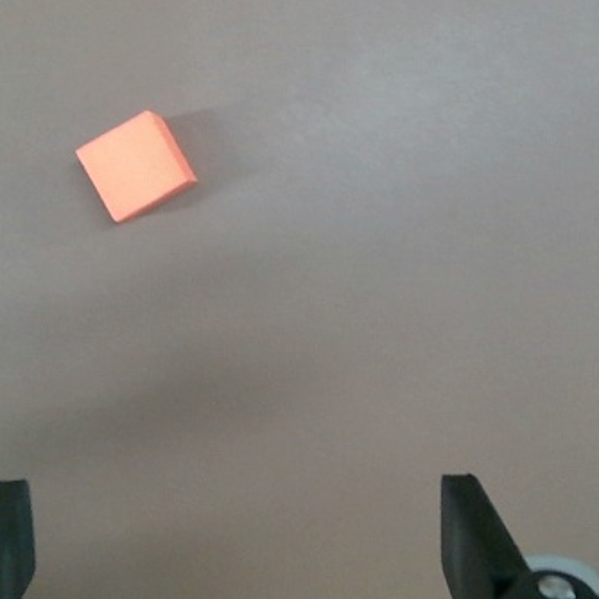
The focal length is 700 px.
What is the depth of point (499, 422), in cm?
57.5
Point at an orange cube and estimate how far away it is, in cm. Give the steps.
Position in the image: (135, 165)
Edges: (96, 188), (177, 143)
Apparent size = √((177 − 96)² + (188 − 143)²) = 93 px
Physical size ≈ 6.8 cm
Distance = focal length × physical size / apparent size = 700 × 6.8 / 93 = 51.2 cm
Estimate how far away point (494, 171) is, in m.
0.56
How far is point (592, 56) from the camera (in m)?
0.55
